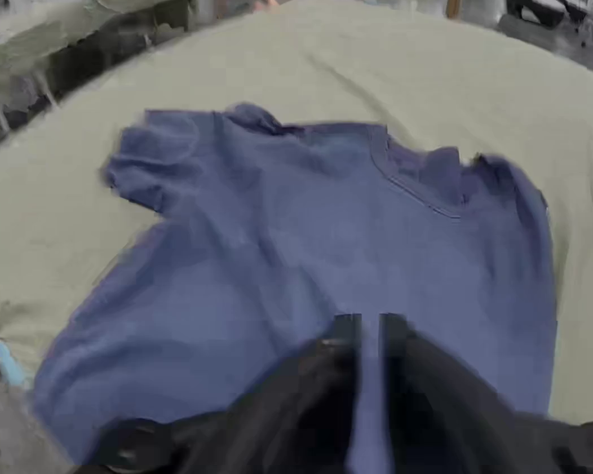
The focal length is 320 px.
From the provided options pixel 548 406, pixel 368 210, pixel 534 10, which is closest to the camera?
pixel 548 406

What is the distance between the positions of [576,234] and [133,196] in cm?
47.4

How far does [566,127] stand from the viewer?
0.36 m

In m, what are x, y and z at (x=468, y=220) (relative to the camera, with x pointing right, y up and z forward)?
(0.152, 0.011, 0.258)

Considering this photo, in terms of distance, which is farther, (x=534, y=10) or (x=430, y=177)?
(x=534, y=10)

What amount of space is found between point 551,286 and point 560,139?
0.928 ft

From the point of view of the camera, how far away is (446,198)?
0.27 metres

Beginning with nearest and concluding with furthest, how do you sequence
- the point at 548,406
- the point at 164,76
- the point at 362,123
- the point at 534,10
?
the point at 548,406, the point at 362,123, the point at 164,76, the point at 534,10

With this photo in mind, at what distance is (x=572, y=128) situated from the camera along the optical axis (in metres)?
0.36

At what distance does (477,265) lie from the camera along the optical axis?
23.3cm

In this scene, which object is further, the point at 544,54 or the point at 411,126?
the point at 544,54

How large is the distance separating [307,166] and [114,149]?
26.1 centimetres

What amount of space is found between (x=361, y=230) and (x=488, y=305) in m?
0.12

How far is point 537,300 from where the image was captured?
0.696ft

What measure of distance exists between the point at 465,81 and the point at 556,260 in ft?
1.19

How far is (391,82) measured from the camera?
438 millimetres

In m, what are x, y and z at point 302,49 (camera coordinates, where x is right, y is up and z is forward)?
(-0.001, 0.342, 0.524)

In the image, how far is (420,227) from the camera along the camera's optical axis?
0.844ft

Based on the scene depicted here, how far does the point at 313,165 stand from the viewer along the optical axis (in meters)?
0.32

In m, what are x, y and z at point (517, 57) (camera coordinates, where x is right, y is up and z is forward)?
(0.503, 0.411, 0.534)

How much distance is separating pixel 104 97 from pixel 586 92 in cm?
97.4

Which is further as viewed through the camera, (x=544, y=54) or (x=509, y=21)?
(x=509, y=21)

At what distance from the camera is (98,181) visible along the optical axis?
34.1 cm
